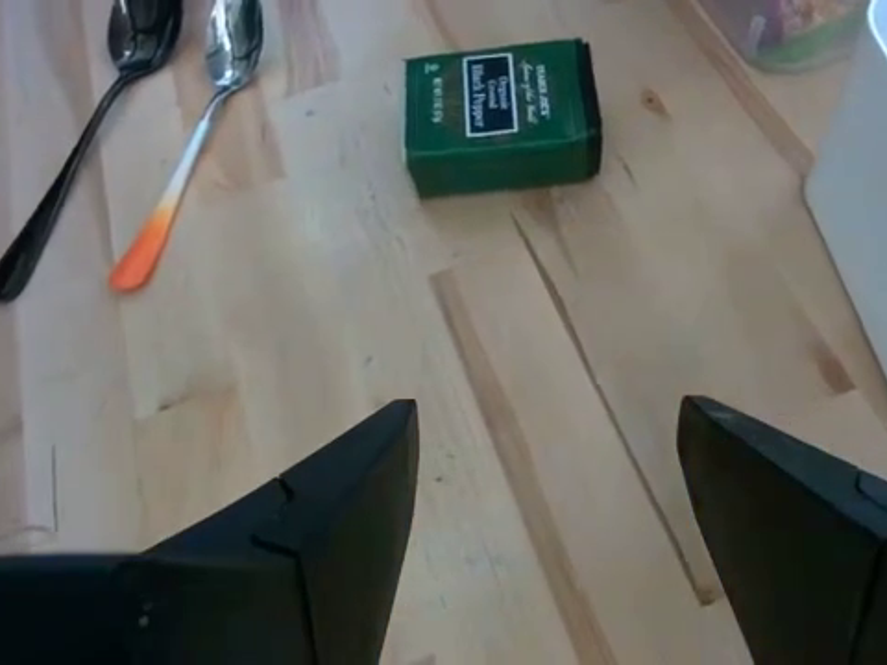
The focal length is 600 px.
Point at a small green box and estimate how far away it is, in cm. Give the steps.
Location: (501, 102)
Edges: (406, 130), (596, 108)
Size in the image = sqrt((596 - 406)^2 + (130 - 108)^2) = 191 px
Real size: about 7.8 cm
Distance = focal length * real size / size in the image = 600 * 7.8 / 191 = 24.5 cm
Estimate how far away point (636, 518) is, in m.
0.208
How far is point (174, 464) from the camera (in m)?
0.232
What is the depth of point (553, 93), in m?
0.248
